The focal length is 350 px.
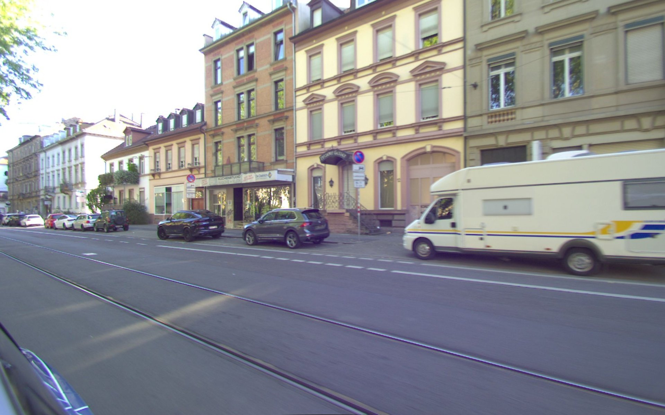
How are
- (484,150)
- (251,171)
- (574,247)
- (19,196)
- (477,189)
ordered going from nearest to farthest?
(574,247) < (477,189) < (484,150) < (251,171) < (19,196)

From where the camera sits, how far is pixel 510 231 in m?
9.04

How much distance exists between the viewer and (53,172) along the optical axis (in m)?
56.5

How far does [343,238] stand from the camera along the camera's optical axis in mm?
17143

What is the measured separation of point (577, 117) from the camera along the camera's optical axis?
1305cm

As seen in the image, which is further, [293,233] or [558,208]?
[293,233]

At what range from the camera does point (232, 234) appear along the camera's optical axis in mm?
22258

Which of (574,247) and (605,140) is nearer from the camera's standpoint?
(574,247)

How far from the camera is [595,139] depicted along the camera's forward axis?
508 inches

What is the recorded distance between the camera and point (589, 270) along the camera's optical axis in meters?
8.06

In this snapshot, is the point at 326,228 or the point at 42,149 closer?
the point at 326,228

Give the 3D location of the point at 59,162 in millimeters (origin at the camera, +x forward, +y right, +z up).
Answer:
(54787, -42424, 6778)

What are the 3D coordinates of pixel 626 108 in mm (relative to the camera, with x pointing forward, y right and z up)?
(12236, 10597, 3376)

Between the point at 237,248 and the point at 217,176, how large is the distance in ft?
37.6

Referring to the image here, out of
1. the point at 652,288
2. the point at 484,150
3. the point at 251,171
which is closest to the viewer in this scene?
the point at 652,288

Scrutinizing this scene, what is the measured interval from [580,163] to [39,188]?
78.8 metres

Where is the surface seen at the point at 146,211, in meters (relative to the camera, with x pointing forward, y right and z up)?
(35.96, -18.81, -0.56)

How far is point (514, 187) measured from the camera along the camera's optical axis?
29.2ft

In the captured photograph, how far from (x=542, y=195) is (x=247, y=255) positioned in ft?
31.4

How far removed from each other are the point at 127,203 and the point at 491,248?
36.3 metres

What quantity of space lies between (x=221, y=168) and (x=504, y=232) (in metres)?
21.0

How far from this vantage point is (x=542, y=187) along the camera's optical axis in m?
8.51

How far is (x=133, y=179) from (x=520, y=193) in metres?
38.0
